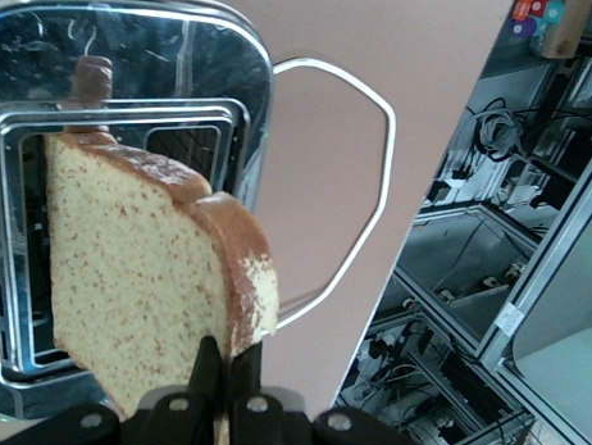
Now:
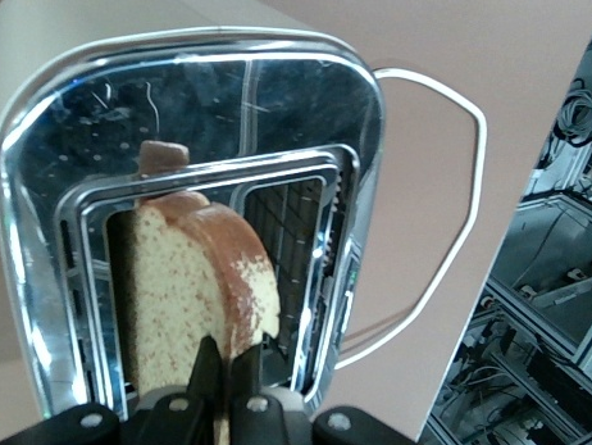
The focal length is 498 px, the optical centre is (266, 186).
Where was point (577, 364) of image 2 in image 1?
[479, 359]
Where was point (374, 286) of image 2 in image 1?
[288, 264]
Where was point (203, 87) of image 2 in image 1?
[112, 33]
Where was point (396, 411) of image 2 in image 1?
[306, 388]
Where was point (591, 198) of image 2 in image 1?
[507, 210]
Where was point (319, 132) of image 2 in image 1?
[213, 86]
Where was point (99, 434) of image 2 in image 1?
on the gripper
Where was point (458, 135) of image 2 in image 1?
[370, 127]
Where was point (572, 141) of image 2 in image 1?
[491, 156]
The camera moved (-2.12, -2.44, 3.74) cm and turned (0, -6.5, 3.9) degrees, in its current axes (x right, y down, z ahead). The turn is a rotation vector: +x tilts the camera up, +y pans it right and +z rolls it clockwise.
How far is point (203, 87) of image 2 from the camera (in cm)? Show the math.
In image 1: (112, 33)
Lens distortion: small
With the camera's turn undone = (112, 33) rotated by (0, 6.5, -3.9) degrees = (162, 46)
Parallax in x = 162 - 203 = -41 px
Pixels from centre = 162 - 266 = -104 px
Depth = (focal length * move right - pixels from centre * move ahead) / parallax = (498 * (-2.12) - (-104) * 3.74) / (-41) = (-1055.76 - (-388.96)) / (-41) = -666.8 / (-41) = 16.3 cm
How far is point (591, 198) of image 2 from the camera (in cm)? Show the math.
In image 1: (507, 210)
Lens distortion: small
With the camera's turn undone = (507, 210) rotated by (0, 6.5, -3.9) degrees = (582, 192)
Parallax in x = 582 - 591 = -9 px, too small to triangulate
Depth ≈ 208.2 cm
